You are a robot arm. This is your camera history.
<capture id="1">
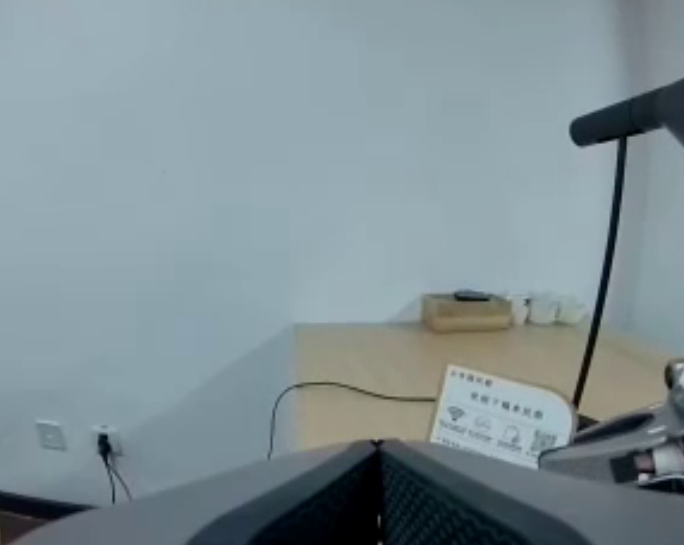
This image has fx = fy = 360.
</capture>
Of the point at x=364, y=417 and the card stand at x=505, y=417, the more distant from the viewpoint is the point at x=364, y=417.
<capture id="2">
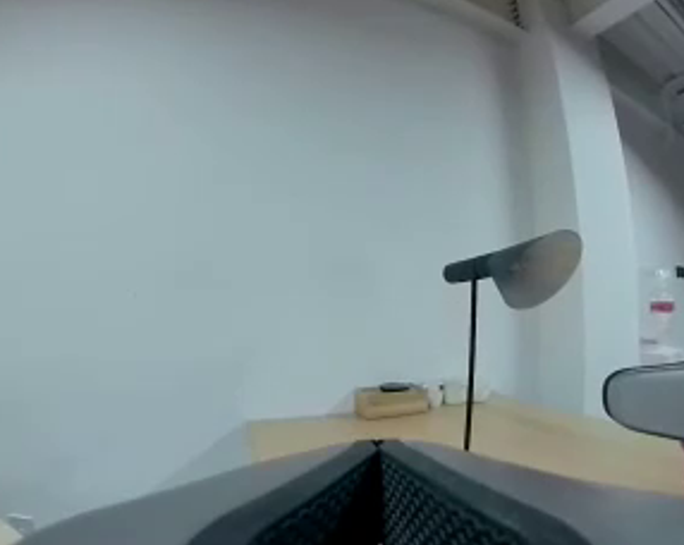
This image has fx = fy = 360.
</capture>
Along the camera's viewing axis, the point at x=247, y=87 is 1.206 meters out.
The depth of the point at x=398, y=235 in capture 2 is 1.363 meters.
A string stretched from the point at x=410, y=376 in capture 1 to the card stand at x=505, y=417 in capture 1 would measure 0.417 meters.
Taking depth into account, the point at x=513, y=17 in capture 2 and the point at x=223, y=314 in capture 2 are 2.150 meters apart.
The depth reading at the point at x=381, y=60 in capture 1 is 0.911 meters.
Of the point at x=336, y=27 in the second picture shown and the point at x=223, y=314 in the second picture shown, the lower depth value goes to the point at x=223, y=314 in the second picture shown.
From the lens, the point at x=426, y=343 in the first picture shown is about 0.860 meters away.
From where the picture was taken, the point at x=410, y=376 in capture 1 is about 0.676 meters away.
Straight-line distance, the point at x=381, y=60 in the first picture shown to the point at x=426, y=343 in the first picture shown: 0.768 meters.
